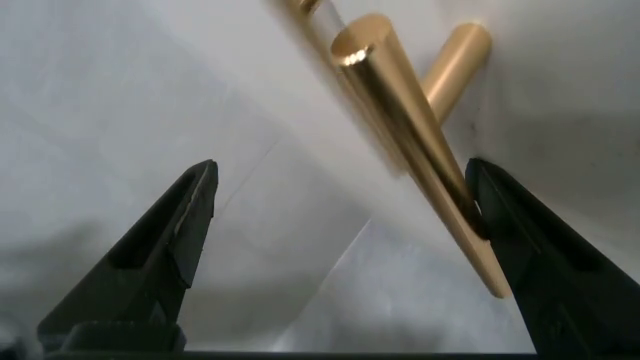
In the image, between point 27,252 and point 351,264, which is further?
point 351,264

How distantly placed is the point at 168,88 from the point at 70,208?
215 mm

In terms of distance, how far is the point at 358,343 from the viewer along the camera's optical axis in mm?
752

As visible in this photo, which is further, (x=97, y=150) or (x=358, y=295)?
(x=358, y=295)

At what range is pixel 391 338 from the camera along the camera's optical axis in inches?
28.06

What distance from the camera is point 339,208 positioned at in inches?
28.71

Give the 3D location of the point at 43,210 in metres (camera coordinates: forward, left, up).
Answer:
(0.433, 0.371, -0.043)

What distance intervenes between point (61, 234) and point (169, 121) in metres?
0.220

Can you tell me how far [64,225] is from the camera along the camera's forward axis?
1.489ft

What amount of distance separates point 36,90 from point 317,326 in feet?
2.443

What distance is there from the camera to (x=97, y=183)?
45.5cm

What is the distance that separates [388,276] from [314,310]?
22.5 centimetres

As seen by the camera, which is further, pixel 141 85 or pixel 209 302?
pixel 209 302

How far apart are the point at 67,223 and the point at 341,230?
513mm

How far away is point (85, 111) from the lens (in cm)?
41.7

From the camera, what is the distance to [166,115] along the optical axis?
1.541 feet

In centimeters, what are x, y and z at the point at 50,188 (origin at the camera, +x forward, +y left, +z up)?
(42.7, 35.6, -1.3)

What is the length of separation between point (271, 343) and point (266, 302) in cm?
13.7

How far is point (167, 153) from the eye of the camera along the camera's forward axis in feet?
1.608

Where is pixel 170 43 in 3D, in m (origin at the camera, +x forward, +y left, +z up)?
(0.436, 0.201, 0.181)

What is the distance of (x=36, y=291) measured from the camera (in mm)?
473
